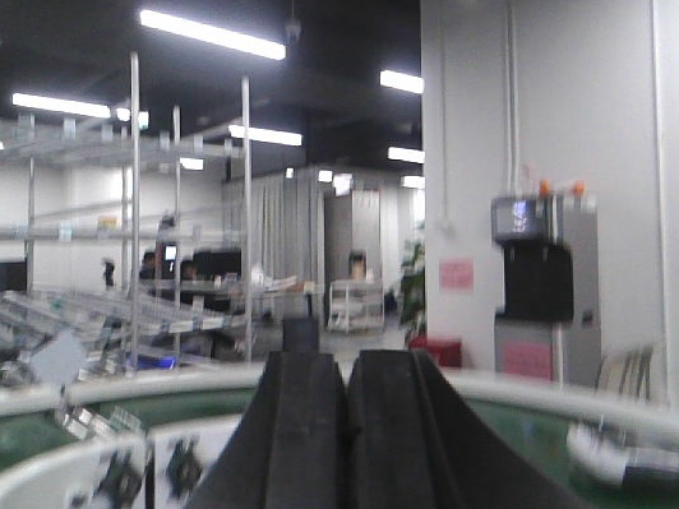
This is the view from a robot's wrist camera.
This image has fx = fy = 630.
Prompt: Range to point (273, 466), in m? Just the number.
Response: 0.084

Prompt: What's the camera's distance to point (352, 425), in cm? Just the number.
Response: 9.1

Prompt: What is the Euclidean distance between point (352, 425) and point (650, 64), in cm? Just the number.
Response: 337.1

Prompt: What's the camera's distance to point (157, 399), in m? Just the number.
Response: 1.651

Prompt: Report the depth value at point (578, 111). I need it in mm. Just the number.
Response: 3255

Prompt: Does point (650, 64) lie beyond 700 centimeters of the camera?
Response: nope

